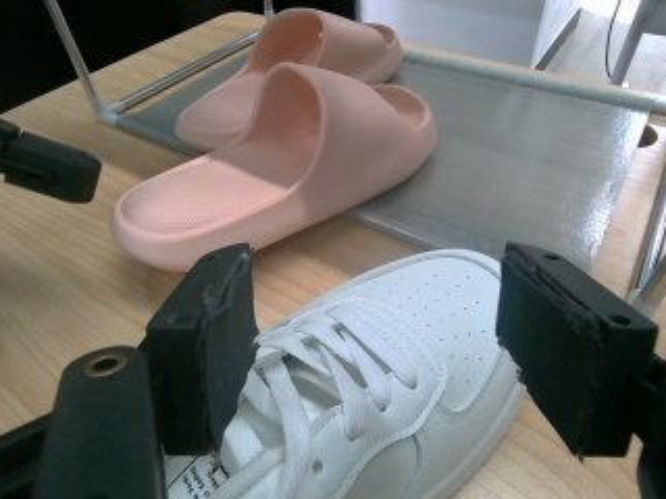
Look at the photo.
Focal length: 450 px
**Question:** What's the depth of the surface at <621, 167> in this frame? Use m. Roughly is fine. Number only.
**Answer:** 0.34

**Question:** Quick one: depth of the surface at <550, 267>? Use m. Roughly is fine. Number only.
**Answer:** 0.09

**Question:** If I'm looking through this camera, how far away is the surface at <105, 125>? Use m. Roughly is fine. Number only.
**Answer:** 0.44

**Question:** Estimate the distance from the camera to the surface at <288, 475>. Use m. Roughly is fine. Number only.
**Answer:** 0.11

**Question:** How far is the surface at <646, 107> from where the picture was taken? Use m. Roughly is fine. Number only.
**Answer:** 0.39

**Question:** Depth to the surface at <502, 468>, please. Use m. Roughly is fine. Number only.
**Answer:** 0.20

**Question:** Given 0.89 metres, is the surface at <134, 94> nearer the camera than that? Yes or no?
**Answer:** Yes.

